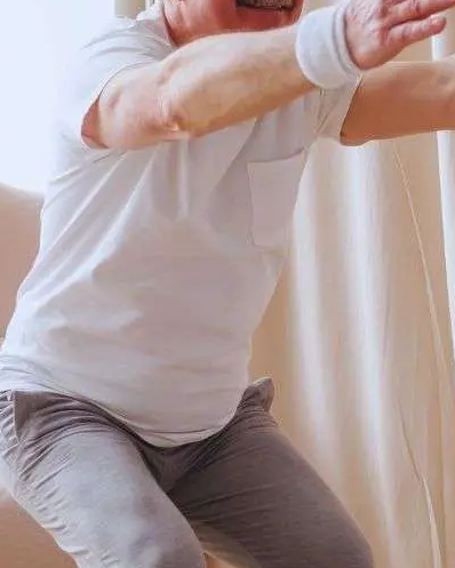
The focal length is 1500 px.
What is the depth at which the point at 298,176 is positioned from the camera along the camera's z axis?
2.06 m

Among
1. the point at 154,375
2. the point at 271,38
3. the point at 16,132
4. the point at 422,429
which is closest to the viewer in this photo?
the point at 271,38

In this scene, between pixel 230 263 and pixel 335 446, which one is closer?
pixel 230 263

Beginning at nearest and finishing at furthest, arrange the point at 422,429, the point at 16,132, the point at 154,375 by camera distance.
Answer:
1. the point at 154,375
2. the point at 422,429
3. the point at 16,132

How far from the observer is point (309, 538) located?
2000 mm

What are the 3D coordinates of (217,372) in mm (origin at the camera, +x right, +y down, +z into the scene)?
(-13, 119, 2021)

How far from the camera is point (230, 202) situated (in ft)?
6.58

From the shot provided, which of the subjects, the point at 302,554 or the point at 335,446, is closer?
the point at 302,554

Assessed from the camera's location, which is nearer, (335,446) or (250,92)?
(250,92)

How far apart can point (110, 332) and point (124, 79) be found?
382 millimetres

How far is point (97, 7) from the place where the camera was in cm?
375

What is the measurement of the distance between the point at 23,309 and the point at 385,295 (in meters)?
0.96

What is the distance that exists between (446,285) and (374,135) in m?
0.81

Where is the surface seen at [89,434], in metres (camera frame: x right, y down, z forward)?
(-0.18, 0.19, 1.92)

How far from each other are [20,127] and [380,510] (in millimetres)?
1566

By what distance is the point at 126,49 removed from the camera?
187cm

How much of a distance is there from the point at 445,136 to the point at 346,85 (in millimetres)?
678

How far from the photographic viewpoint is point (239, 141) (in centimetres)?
199

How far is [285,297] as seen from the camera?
3.07 meters

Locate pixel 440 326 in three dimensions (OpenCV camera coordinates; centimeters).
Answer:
(40, 8, 281)

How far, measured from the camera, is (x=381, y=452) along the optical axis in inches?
113

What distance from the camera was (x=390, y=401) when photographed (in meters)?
2.84

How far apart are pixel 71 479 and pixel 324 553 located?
0.37 meters
